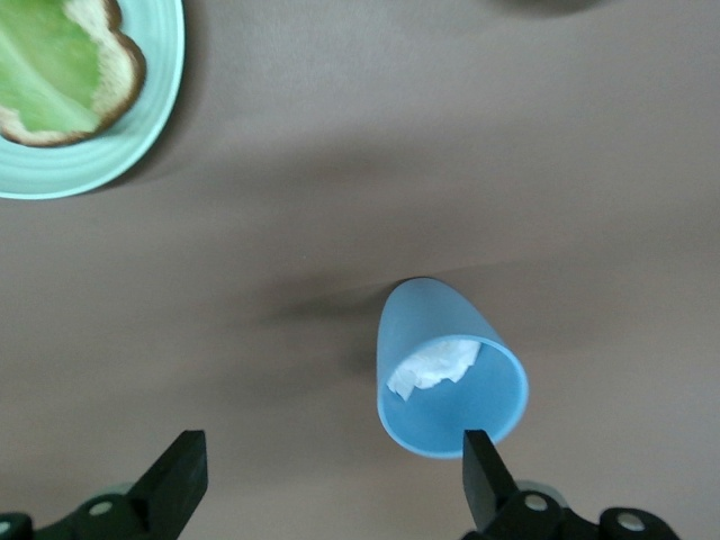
how far away is the point at 421,397 from the camera in this shot
28.6 cm.
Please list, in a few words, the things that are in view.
Plate, bread slice, green leaf, blue cup, white crumpled scrap, black gripper fingers, greyish surface.
In this photo, does the point at 99,437 lie less than 60 cm from the point the shot was taken from?
Yes.
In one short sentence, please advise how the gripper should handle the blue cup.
Grasp the cup gently by its sides and keep it level so that its contents do not fall out.
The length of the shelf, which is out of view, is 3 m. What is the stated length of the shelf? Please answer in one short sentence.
The stated length of the shelf is 3 m.
Work out how far the white crumpled scrap seen at 433,365 is from the camera's viewpoint.
28.6 cm.
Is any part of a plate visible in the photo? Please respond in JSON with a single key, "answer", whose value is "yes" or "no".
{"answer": "yes"}
